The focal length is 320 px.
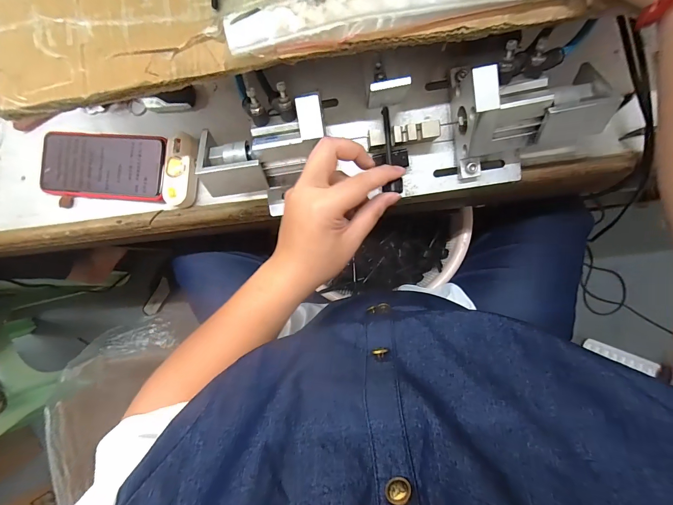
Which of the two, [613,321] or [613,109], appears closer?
[613,109]

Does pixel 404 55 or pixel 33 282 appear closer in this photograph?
pixel 404 55

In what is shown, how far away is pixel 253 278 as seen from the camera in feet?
1.017

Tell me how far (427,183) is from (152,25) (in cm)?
28.7

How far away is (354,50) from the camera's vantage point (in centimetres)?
25.4

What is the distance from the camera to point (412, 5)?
0.780ft

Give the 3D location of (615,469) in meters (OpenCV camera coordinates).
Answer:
(0.139, 0.108, 0.161)

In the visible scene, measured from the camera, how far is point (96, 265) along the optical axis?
871 mm

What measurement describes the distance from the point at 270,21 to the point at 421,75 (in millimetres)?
168

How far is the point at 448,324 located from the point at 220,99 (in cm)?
36.8

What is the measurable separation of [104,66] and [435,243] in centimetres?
49.4

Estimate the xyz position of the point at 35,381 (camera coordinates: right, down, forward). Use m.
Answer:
(-0.725, 0.311, 0.779)

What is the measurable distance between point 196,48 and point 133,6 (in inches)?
2.70

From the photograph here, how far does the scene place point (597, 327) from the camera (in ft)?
3.364

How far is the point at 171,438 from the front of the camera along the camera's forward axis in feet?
0.740

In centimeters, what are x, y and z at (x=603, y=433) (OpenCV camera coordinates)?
(14.2, 9.6, 17.2)

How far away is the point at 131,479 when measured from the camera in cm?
20.1

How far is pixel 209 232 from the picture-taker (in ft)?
1.456

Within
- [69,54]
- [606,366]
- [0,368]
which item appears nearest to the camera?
[606,366]

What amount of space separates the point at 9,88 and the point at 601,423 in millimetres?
484

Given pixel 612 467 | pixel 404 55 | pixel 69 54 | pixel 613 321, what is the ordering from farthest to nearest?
pixel 613 321 > pixel 404 55 > pixel 69 54 > pixel 612 467

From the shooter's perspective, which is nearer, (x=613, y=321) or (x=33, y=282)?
(x=33, y=282)

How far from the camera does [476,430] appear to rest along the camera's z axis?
0.626 feet
